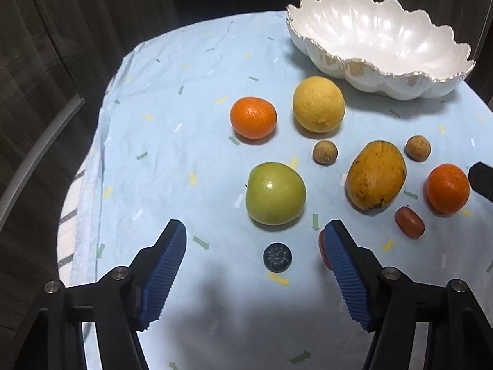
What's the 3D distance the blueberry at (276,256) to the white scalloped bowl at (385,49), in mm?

370 millimetres

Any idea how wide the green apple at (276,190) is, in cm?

4.3 centimetres

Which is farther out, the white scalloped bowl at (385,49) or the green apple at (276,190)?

The white scalloped bowl

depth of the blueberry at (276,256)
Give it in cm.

17.2 centimetres

